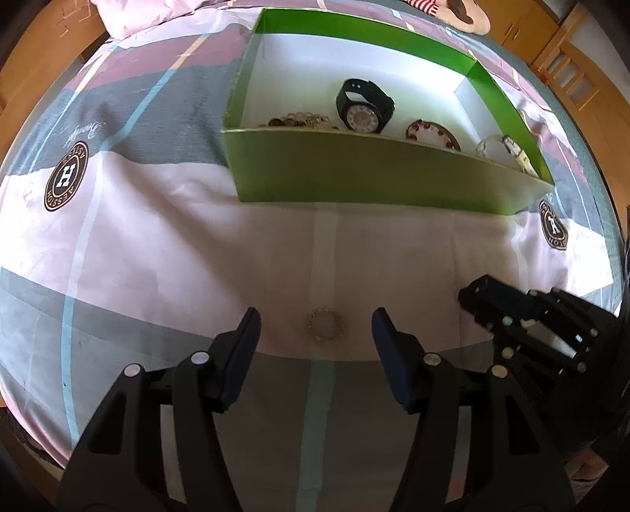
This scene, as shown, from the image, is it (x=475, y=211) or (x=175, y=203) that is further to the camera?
(x=475, y=211)

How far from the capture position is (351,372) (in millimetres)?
140

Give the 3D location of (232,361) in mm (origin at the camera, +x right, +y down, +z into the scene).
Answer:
(-30, 40, 76)

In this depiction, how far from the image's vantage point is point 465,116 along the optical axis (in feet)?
0.792

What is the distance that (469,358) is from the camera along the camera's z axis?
0.152 m

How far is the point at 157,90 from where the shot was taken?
0.187 m

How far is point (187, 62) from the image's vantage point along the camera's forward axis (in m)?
0.208

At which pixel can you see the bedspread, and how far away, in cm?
(157, 252), 14.1 cm

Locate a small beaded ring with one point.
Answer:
[325, 325]

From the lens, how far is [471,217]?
18.9cm

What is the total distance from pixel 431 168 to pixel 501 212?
138 millimetres

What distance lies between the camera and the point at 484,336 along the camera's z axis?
0.160 meters

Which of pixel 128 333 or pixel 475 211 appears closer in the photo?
pixel 128 333

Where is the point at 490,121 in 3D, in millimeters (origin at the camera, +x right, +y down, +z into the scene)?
(215, -158, 206)

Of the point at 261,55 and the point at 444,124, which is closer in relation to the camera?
the point at 261,55

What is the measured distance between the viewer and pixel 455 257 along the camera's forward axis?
17.5cm

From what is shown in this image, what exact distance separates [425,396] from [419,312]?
4.08 inches

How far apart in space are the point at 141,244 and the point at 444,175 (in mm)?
212

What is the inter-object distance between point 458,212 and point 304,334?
165mm
